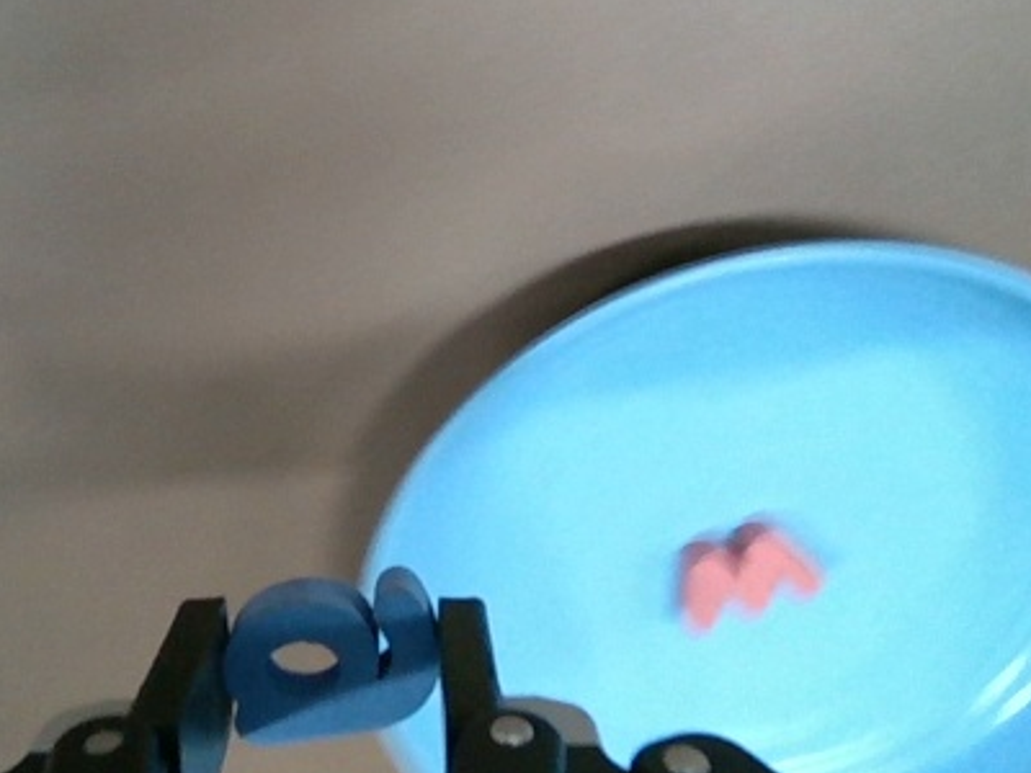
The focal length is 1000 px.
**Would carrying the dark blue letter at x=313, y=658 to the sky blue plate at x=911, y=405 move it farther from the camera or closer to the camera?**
farther

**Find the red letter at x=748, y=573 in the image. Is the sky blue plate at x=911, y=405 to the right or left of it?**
right

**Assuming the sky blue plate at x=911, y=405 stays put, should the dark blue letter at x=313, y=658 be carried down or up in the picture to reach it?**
up

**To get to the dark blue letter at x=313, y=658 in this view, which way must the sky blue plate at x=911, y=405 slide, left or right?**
left

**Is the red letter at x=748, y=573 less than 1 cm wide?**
no

